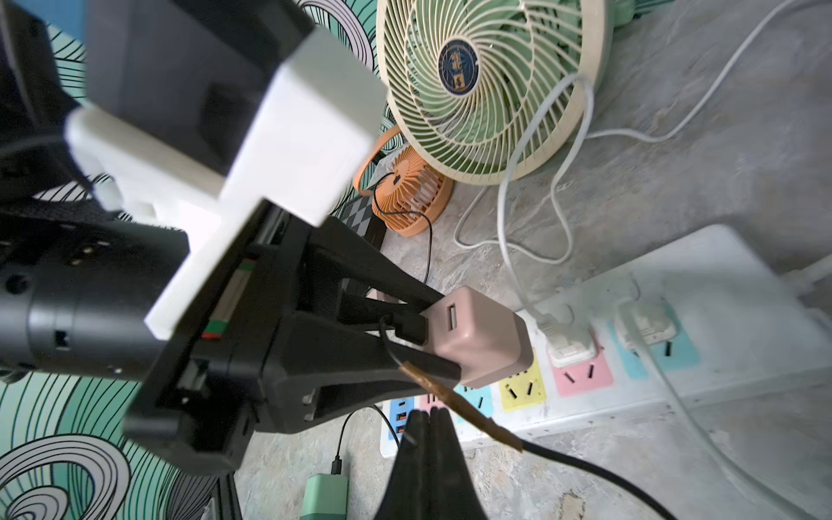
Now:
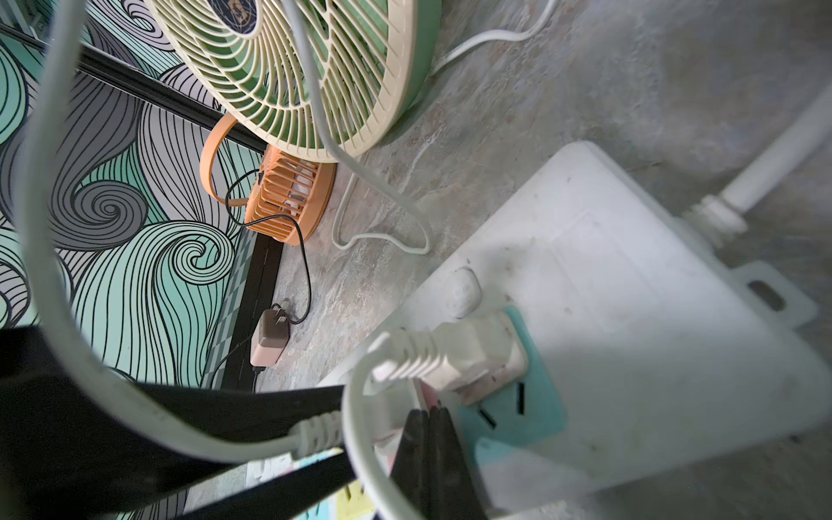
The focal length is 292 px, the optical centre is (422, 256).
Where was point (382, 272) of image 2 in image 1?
[508, 271]
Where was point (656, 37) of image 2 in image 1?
[749, 171]
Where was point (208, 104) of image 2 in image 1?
hidden
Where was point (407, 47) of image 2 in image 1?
[571, 130]
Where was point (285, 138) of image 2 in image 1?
[445, 160]
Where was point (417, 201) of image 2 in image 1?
[547, 228]
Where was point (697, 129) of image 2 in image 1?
[766, 230]
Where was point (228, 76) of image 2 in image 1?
[424, 113]
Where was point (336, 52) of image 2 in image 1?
[522, 122]
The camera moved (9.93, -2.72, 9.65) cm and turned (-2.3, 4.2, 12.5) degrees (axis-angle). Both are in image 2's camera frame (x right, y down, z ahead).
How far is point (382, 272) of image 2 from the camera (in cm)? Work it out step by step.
In image 1: (508, 271)
Lens distortion: small
Without the rotation = (508, 271) rotated by (2.3, -4.2, -12.5) degrees = (485, 243)
Parallax in x = 485 − 382 = 103 px
Pixels from centre = 485 − 422 = 63 px
Depth = (focal length × move right − pixels from centre × move ahead) / parallax = (292 × 9.93 − 63 × 9.65) / 103 = (2899.56 − 607.95) / 103 = 2291.61 / 103 = 22.2 cm
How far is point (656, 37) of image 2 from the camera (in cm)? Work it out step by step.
In image 1: (749, 171)
Lens distortion: small, but non-square pixels can throw off triangulation
Depth ≈ 11.5 cm
